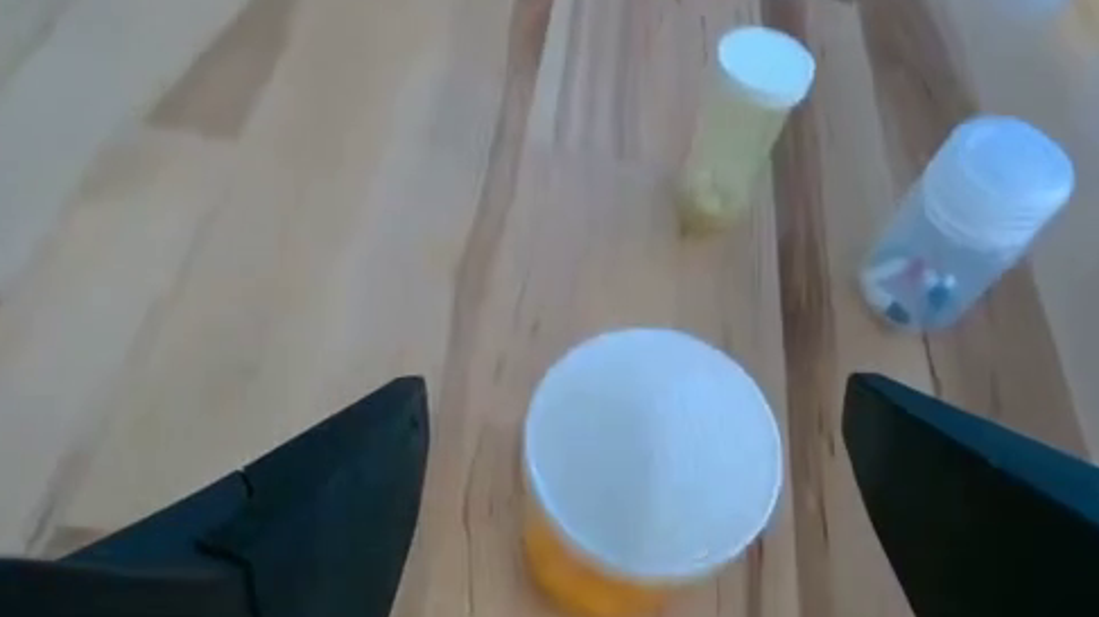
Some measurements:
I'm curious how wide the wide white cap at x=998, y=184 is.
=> Approximately 3.1 cm.
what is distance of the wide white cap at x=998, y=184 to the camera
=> Approximately 18.1 cm.
